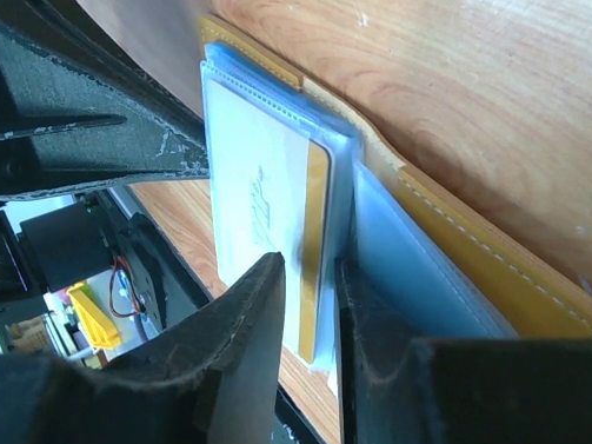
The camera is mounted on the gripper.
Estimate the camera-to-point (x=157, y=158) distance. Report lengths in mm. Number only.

177

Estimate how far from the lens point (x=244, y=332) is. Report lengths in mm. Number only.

91

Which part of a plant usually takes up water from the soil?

The roots usually take up water from the soil.

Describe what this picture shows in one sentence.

A close-up from a gripper's camera shows black gripper parts around a mustard-coloured holder with clear plastic sleeves and a white card, on a wood-grain surface.

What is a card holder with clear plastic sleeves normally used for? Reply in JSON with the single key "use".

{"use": "storing and protecting cards"}

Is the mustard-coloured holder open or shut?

The holder is open.

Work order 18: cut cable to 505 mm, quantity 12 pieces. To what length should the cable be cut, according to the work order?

The cable should be cut to 505 mm.

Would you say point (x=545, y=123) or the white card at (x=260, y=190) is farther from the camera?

white card at (x=260, y=190)

